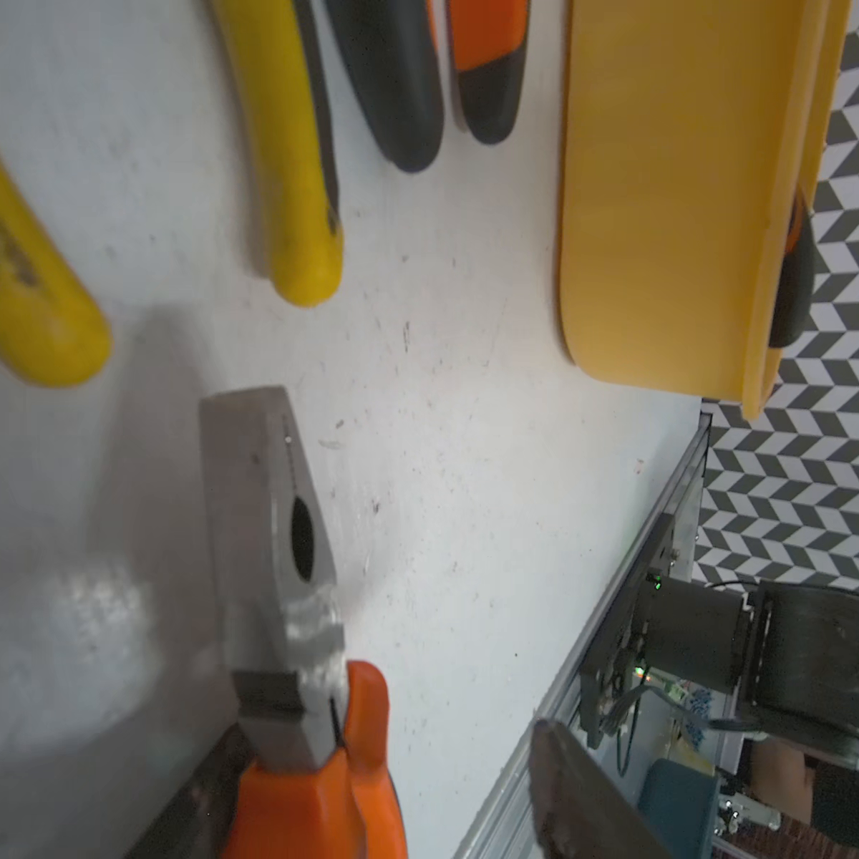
The up/down move of the end effector in its own frame that lines it up with the shallow yellow plastic storage box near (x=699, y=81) is 4.5 inches up.
Horizontally, the shallow yellow plastic storage box is offset from the gripper to the right.
Taken left-right from the claw, the orange-handled pliers near (x=317, y=794) are located 0.3 inches left.
In this image, the depth of the shallow yellow plastic storage box is roughly 5.1 inches.
